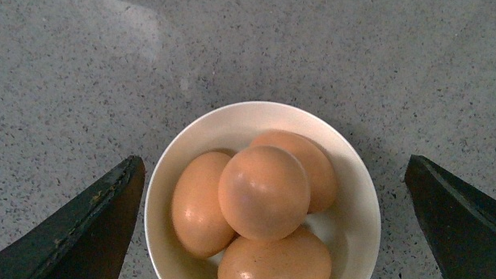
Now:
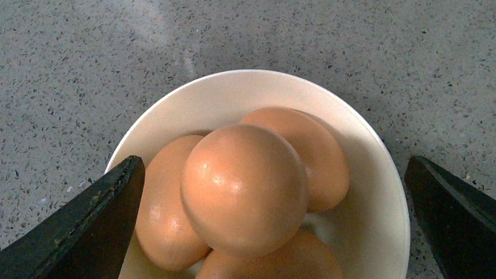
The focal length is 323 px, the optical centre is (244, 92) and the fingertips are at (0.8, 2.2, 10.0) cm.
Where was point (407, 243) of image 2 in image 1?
[379, 238]
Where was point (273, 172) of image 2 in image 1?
[288, 180]
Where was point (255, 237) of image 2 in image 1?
[274, 225]
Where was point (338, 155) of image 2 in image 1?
[329, 170]
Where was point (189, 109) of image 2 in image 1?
[211, 132]
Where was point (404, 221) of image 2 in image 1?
[376, 222]
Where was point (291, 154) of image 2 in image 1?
[299, 167]
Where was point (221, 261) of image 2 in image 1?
[243, 247]
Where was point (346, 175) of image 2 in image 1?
[335, 186]
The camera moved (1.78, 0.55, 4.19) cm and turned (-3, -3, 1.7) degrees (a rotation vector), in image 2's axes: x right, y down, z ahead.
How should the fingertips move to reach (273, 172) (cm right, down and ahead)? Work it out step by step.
Match in image 1: (288, 180)
Lens distortion: small
Without the rotation = (288, 180) rotated by (3, 3, -1.7) degrees = (307, 161)
Shift in x = 307 − 273 = 34 px
Pixels from centre = 307 − 244 = 63 px
Depth = (focal length × move right − pixels from centre × move ahead) / shift = (323 × 1.78 − 63 × 4.19) / 34 = (574.94 − 263.97) / 34 = 310.97 / 34 = 9.1 cm
Right of the camera = (x − centre x) × depth / focal length = (273 − 244) × 9.1 / 323 = 0.8 cm
Down from the camera = (y − centre y) × depth / focal length = (172 − 92) × 9.1 / 323 = 2.3 cm
From the fingertips = (right, down, depth) − fingertips = (0.8, 2.3, 9.1) − (0.8, 2.2, 10.0) = (0.0, 0.1, -0.9) cm
Would the fingertips close on that exact spot? yes
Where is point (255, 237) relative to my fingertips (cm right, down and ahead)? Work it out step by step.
Match in image 1: (274, 225)
Lens distortion: small
Without the rotation = (274, 225) rotated by (3, 3, -1.7) degrees = (294, 205)
Shift in x = 294 − 255 = 39 px
Pixels from centre = 294 − 244 = 50 px
Depth = (focal length × move right − pixels from centre × move ahead) / shift = (323 × 1.78 − 50 × 4.19) / 39 = (574.94 − 209.5) / 39 = 365.44 / 39 = 9.4 cm
Right of the camera = (x − centre x) × depth / focal length = (255 − 244) × 9.4 / 323 = 0.3 cm
Down from the camera = (y − centre y) × depth / focal length = (237 − 92) × 9.4 / 323 = 4.2 cm
From the fingertips = (right, down, depth) − fingertips = (0.3, 4.2, 9.4) − (0.8, 2.2, 10.0) = (-0.5, 2.0, -0.6) cm
Would the fingertips close on that exact spot? maybe
